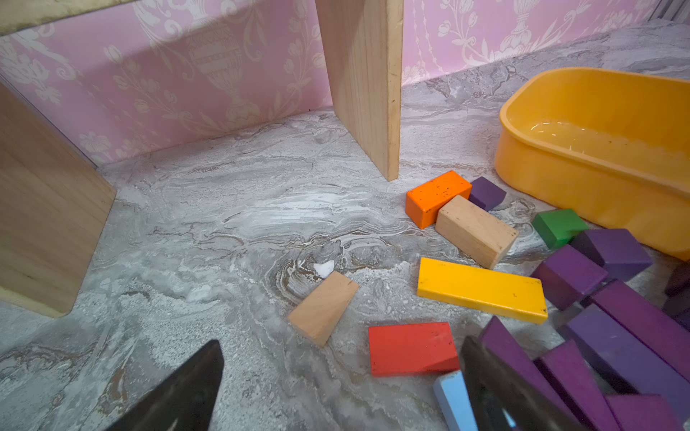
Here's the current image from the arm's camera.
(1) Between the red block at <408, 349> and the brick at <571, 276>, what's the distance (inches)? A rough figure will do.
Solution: 5 in
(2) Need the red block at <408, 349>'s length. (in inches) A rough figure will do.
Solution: 2 in
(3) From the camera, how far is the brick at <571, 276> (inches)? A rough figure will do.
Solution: 7 in
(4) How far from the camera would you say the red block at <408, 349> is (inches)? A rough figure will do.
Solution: 7 in
